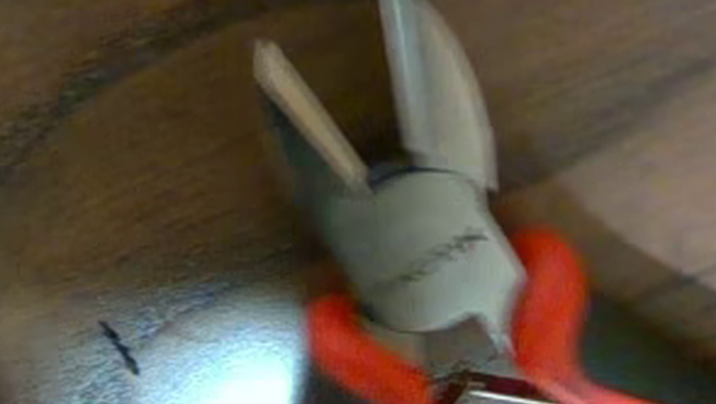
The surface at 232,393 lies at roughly 3 in from the camera.
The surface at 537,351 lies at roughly 3 in from the camera.
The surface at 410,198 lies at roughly 3 in from the camera.
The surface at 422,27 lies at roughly 3 in from the camera.
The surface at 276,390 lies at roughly 3 in from the camera.
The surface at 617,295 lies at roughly 3 in from the camera.
